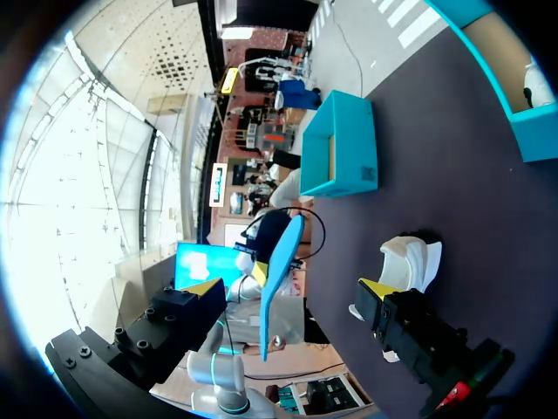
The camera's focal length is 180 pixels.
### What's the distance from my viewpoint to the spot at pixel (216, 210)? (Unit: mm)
6731 mm from the camera.

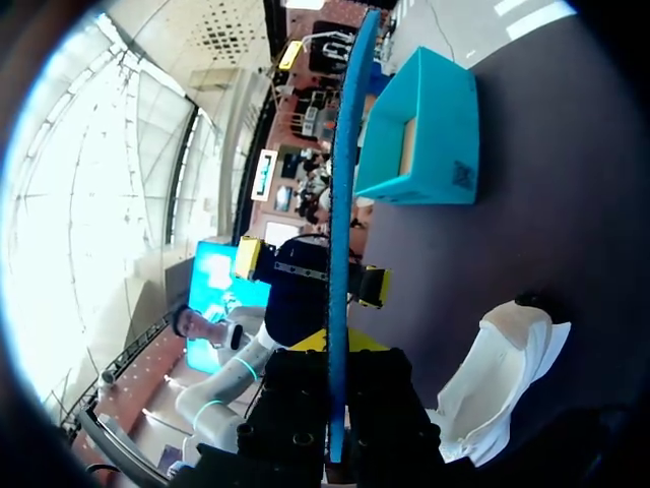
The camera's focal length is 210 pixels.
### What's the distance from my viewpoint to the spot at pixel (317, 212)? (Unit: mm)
2083 mm from the camera.

